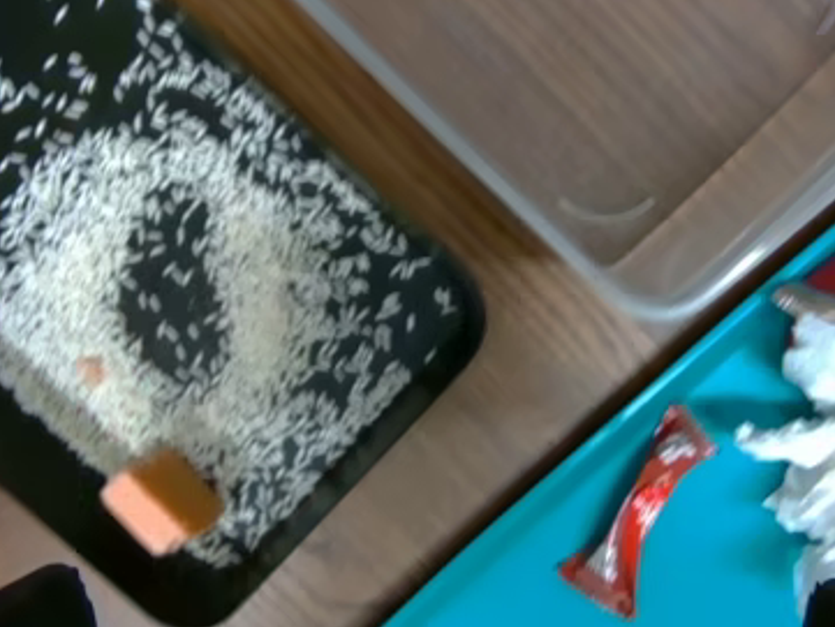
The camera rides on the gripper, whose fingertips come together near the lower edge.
- the small red packet at pixel (597,572) depth from viewpoint: 30.2 cm
- the small red packet at pixel (597,572) horizontal side vs hand: right
